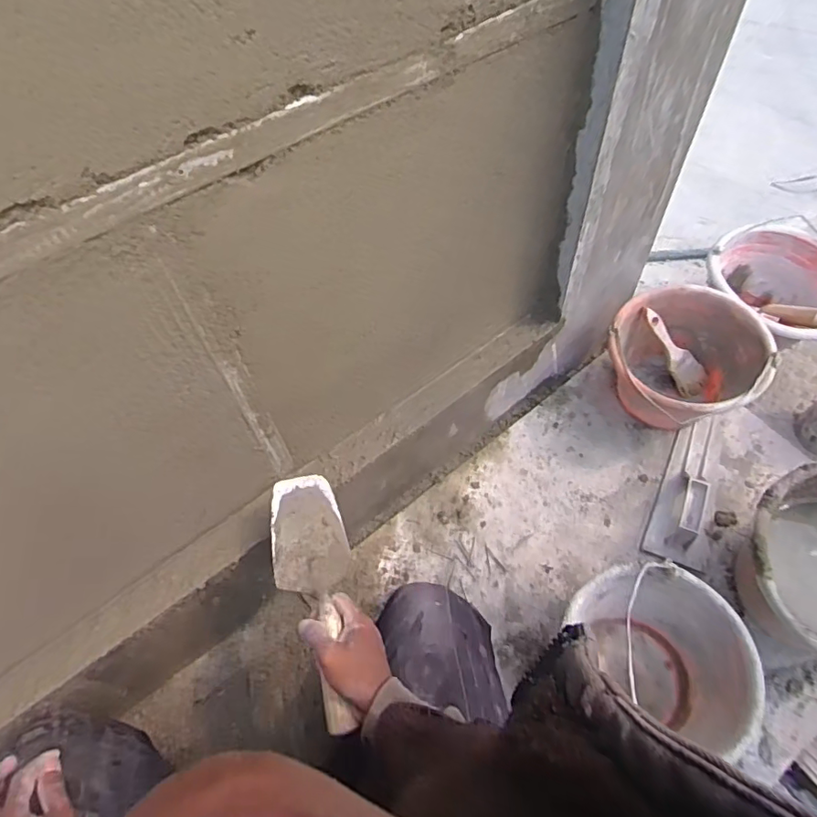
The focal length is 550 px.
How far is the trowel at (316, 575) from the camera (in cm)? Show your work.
Opposite edges: (316, 475), (331, 735)
Actual size ≈ 29.5 cm
Size in pixels = √((331 − 316)² + (735 − 475)²) = 260 px
Distance = focal length × actual size / size in pixels = 550 × 29.5 / 260 = 62.4 cm
